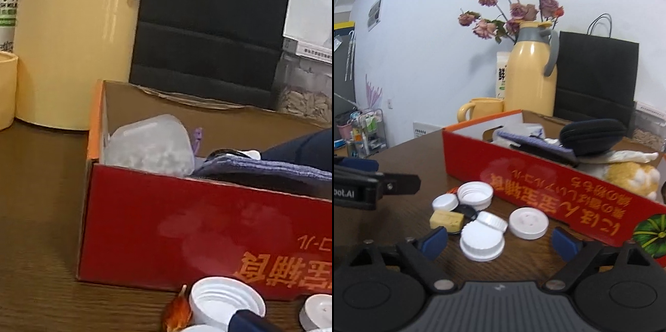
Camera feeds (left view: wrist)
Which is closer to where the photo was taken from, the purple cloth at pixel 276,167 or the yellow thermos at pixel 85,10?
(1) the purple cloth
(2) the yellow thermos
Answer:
(1)
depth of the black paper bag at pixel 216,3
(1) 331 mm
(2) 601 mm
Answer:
(2)
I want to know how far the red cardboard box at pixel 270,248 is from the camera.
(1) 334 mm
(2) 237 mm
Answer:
(2)
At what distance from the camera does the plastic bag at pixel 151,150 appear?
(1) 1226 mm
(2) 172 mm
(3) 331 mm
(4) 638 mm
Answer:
(3)
